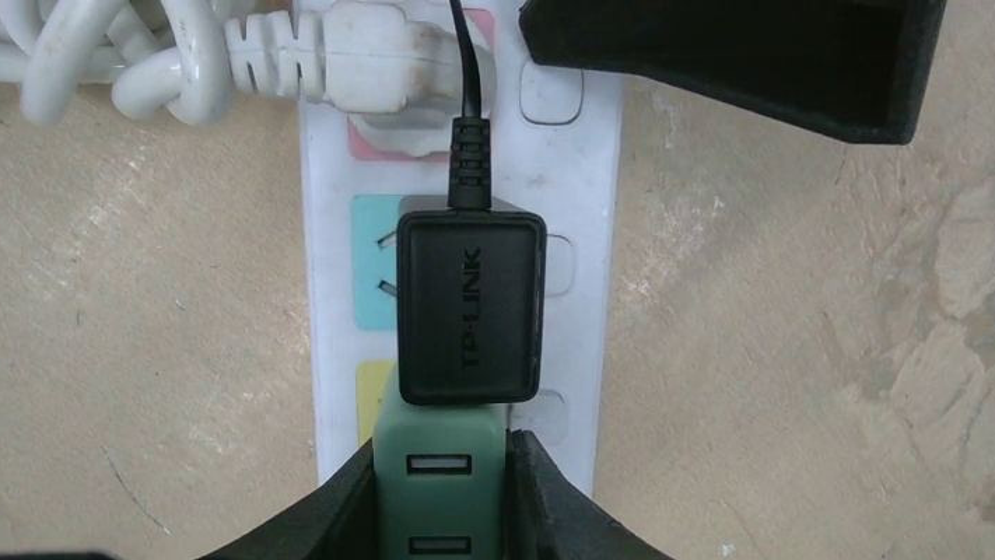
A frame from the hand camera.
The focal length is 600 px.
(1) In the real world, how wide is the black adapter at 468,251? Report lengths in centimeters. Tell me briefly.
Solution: To grasp the black adapter at 468,251, the gripper must open about 2.6cm.
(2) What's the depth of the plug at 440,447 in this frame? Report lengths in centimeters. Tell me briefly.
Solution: Along the camera's viewing axis, the plug at 440,447 is 11.6cm out.
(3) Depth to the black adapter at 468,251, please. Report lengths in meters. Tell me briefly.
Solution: The black adapter at 468,251 lies at roughly 0.105m from the camera.
